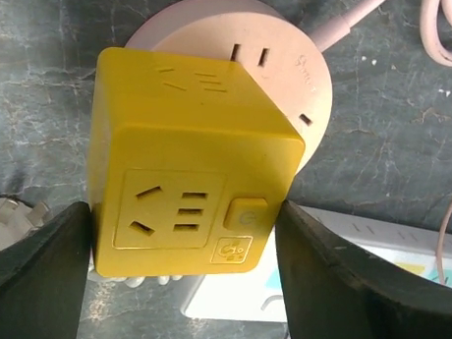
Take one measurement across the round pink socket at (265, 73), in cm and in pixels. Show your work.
Physical span ≈ 8.8 cm
Edge pixels: (169, 6), (328, 118)
Span in the image = sqrt((328 - 169)^2 + (118 - 6)^2) = 194 px
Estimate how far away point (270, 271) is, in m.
0.250
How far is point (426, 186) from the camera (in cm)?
28.9
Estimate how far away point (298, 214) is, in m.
0.125
